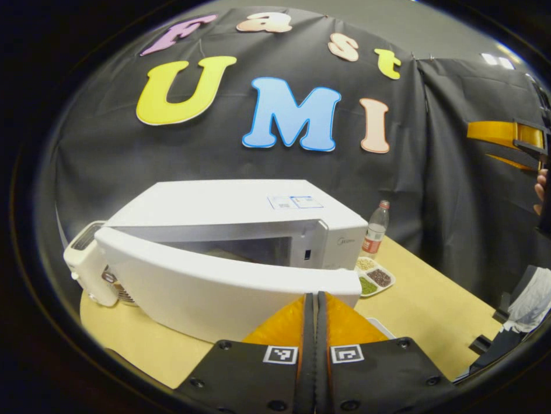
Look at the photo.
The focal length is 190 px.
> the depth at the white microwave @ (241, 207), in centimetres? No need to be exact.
Roughly 30 cm.
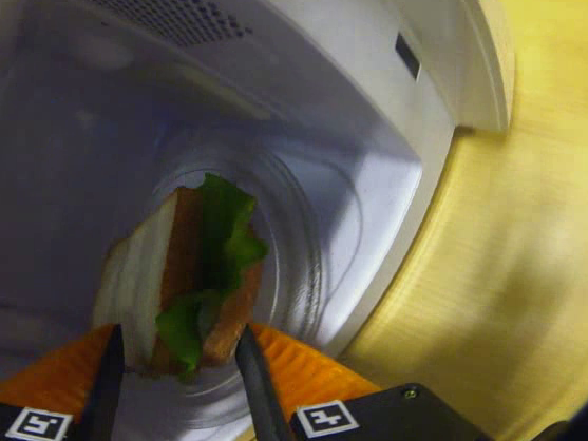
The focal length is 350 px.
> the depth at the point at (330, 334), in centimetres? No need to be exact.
Roughly 17 cm.
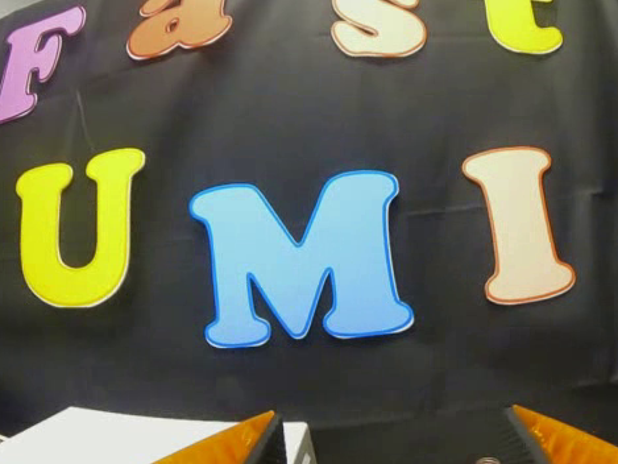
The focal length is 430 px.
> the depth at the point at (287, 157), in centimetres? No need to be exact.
Roughly 70 cm.
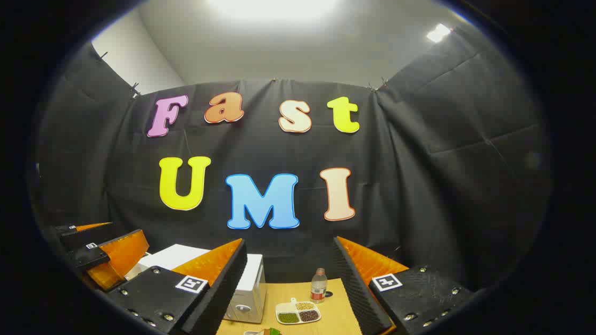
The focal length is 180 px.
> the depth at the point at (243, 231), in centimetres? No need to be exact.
Roughly 73 cm.
